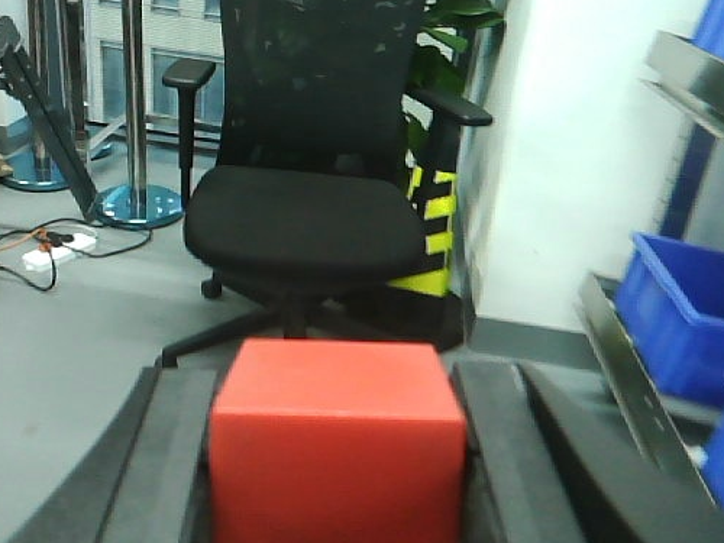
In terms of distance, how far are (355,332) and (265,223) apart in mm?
441

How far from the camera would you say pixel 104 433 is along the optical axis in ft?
0.290

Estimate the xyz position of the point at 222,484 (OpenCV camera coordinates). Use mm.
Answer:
(-17, 26, 90)

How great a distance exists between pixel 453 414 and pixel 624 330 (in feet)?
4.768

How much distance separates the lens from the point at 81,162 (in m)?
2.149

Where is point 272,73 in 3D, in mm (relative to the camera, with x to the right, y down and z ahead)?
(-208, -465, 1642)

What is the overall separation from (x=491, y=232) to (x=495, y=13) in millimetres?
686

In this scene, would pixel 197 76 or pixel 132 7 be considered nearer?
pixel 197 76

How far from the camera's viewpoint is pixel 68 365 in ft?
5.463

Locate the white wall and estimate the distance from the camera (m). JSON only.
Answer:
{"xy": [559, 112], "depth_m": 1.628}

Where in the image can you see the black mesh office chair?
(316, 68)

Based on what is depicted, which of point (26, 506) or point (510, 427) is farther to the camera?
point (26, 506)

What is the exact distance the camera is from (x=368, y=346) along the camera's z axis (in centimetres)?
10.6

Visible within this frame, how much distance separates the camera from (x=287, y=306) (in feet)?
5.431

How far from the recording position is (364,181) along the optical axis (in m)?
1.707

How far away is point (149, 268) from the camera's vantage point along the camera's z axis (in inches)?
82.41

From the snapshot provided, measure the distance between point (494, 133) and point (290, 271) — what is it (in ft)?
2.569

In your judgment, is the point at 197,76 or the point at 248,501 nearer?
the point at 248,501

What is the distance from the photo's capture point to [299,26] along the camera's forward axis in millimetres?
1614
